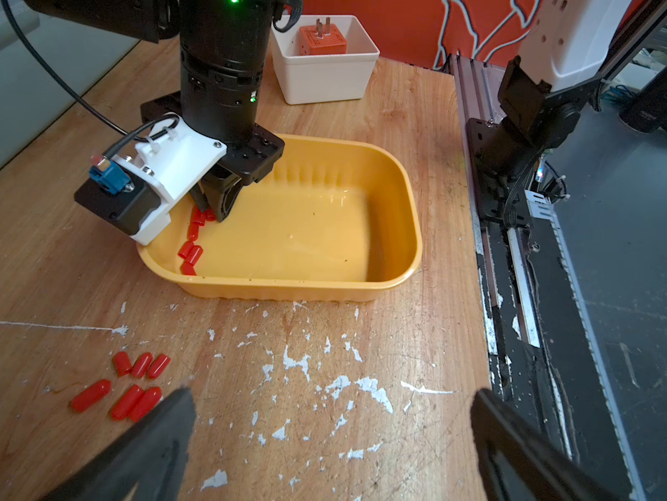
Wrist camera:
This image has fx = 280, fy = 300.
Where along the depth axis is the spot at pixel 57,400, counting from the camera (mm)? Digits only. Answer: 215
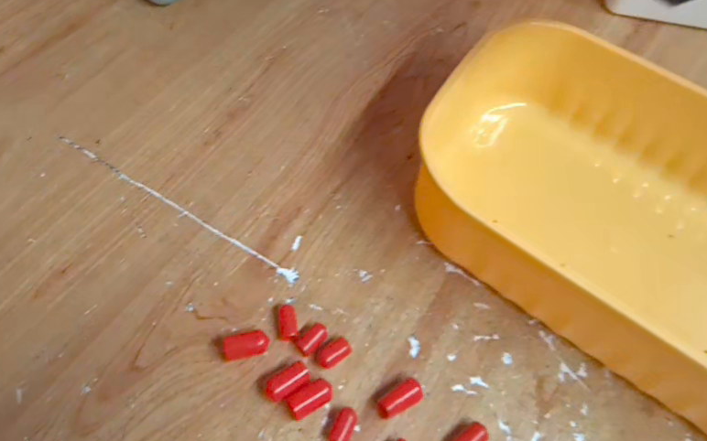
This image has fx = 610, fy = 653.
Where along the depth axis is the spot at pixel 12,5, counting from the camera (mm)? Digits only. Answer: 421
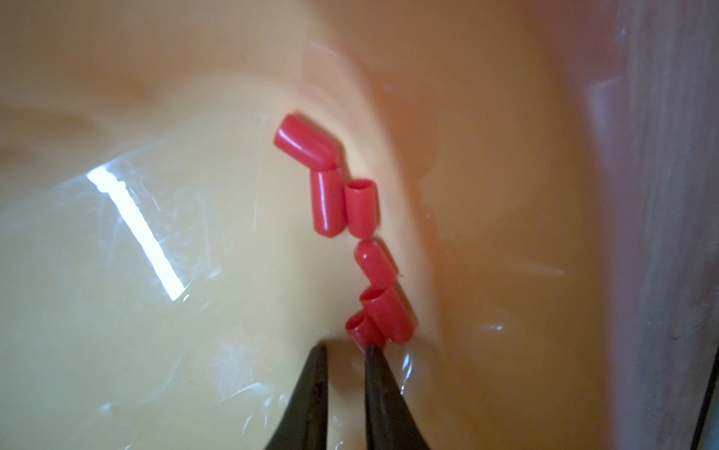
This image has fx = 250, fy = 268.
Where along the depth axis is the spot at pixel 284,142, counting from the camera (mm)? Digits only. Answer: 73
